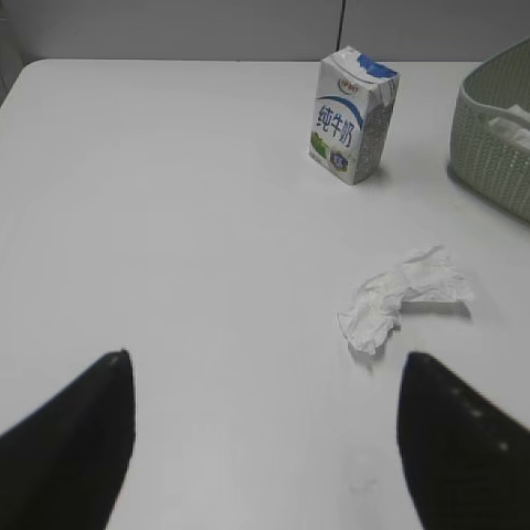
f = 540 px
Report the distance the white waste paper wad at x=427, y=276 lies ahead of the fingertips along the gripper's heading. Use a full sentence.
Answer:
Counting only the direction the gripper points, the white waste paper wad at x=427, y=276 is ahead of the jaw tips by 12in.
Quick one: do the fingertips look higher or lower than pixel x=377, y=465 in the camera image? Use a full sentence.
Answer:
The fingertips are higher in the camera image.
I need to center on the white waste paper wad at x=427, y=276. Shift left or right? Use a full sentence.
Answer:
With respect to the fingers, the white waste paper wad at x=427, y=276 is located on the right.
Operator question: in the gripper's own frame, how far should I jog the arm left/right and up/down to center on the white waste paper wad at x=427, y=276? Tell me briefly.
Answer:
Move the gripper 5in to the right and 4in down.
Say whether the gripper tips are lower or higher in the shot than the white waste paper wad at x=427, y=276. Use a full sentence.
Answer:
In the shot, the gripper tips appear lower than the white waste paper wad at x=427, y=276.
